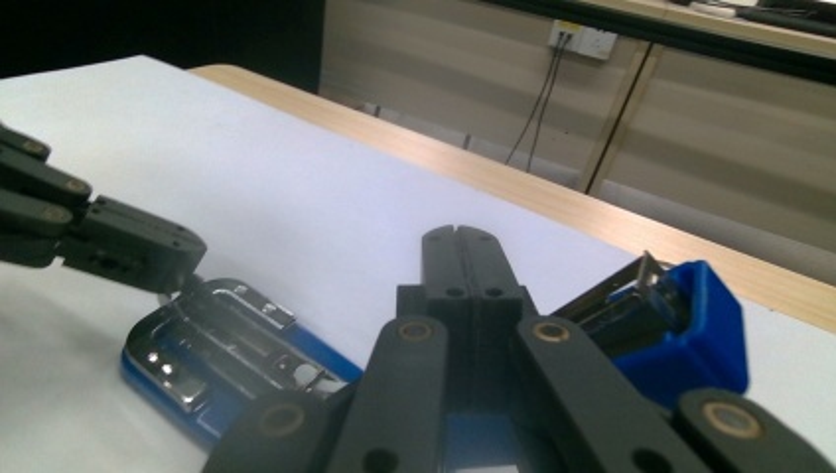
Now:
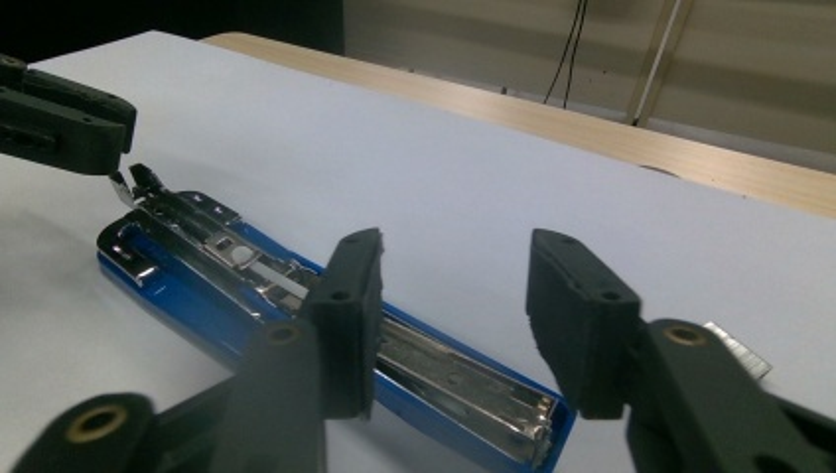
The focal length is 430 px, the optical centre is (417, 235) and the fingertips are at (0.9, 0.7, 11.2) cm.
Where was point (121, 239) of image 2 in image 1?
[154, 341]
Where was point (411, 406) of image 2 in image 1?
out of view
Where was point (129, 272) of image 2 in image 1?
[172, 393]
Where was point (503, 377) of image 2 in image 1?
out of view
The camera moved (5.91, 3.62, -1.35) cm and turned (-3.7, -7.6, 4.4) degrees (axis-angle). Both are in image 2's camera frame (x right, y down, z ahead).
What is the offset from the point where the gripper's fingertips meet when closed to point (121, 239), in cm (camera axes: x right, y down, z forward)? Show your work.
Same point in image 1: (154, 341)
Lens distortion: small
Without the rotation = (154, 341) rotated by (3.7, 7.6, -4.4) degrees = (237, 322)
Parallax in x = 237 - 121 = 116 px
Pixels from centre = 237 - 417 = -180 px
Depth = (focal length · move right - pixels from centre · move ahead) / parallax = (430 · 5.91 - (-180) · (-1.35)) / 116 = (2541.3 - 243) / 116 = 2298.3 / 116 = 19.8 cm
Right of the camera ≈ -13.8 cm
Down from the camera ≈ 0.2 cm
Offset = (right, down, depth) - fingertips = (-13.8, 0.2, 19.8) - (0.9, 0.7, 11.2) = (-14.7, -0.5, 8.6) cm
Would closing now pinch that exact spot? no
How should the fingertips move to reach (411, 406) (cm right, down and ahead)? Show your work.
Same point in image 1: out of view, so can't triangulate
Estimated depth ≈ 12.1 cm
Right of the camera = (x - centre x) · depth / focal length = (411 - 417) · 12.1 / 430 = -0.2 cm
Down from the camera = (y - centre y) · depth / focal length = (406 - 235) · 12.1 / 430 = 4.8 cm
Offset = (right, down, depth) - fingertips = (-0.2, 4.8, 12.1) - (0.9, 0.7, 11.2) = (-1.1, 4.1, 0.9) cm
Would closing now pinch that exact spot? no
